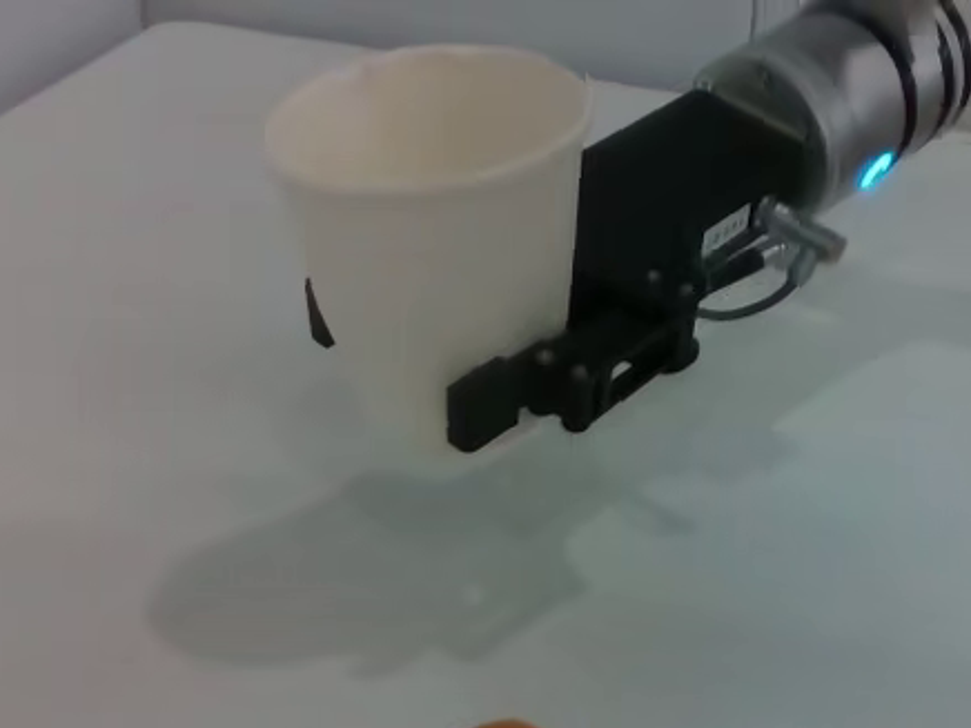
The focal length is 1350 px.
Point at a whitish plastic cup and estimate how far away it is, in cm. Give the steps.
Pixel: (430, 239)
Endpoints: (315, 290), (576, 206)
Span in the image = sqrt((576 - 315)^2 + (290 - 206)^2) = 274 px
True span: about 6.4 cm
Depth = focal length * true span / span in the image = 1350 * 6.4 / 274 = 31.5 cm
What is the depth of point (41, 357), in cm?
51.9
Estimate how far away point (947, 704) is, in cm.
40.5
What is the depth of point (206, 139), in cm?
72.2
